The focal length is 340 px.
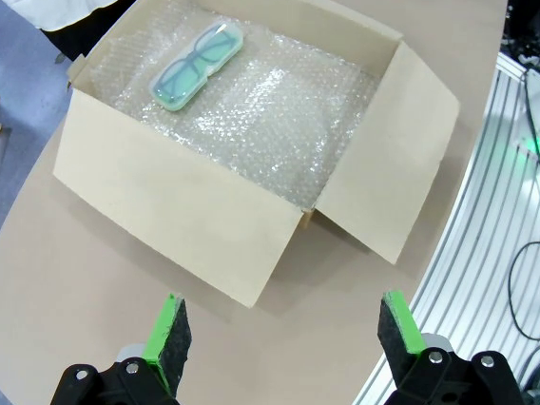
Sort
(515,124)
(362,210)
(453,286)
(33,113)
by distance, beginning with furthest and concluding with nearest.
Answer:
(33,113)
(515,124)
(453,286)
(362,210)

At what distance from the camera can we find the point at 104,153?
392 millimetres

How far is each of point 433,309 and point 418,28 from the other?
48.9 centimetres

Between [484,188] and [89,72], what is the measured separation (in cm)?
71.1

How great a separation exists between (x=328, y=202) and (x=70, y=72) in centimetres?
37.1

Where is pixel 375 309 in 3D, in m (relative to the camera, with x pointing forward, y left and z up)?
(0.407, -0.133, -0.134)

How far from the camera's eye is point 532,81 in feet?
2.068

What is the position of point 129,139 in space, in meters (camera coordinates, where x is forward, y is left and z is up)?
(0.377, 0.164, 0.074)

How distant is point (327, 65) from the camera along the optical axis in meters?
0.479

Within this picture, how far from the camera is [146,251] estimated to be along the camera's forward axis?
0.437m

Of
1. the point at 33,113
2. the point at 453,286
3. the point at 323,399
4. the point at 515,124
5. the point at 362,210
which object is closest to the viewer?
the point at 362,210

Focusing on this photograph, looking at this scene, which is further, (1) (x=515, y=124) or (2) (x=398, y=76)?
(1) (x=515, y=124)

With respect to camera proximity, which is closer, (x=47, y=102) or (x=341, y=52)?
(x=341, y=52)

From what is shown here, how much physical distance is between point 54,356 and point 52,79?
1848 millimetres

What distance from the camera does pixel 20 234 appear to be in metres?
0.451

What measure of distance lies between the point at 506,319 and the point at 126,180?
682mm

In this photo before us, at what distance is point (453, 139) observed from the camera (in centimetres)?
45.5

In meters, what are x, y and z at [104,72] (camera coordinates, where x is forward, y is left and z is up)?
(0.430, 0.236, 0.186)

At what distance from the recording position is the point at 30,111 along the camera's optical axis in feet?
5.313

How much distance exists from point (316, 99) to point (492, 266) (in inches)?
17.81

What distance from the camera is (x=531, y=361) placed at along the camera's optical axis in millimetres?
493

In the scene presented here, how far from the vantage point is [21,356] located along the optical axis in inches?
15.82

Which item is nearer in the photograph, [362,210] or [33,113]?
[362,210]
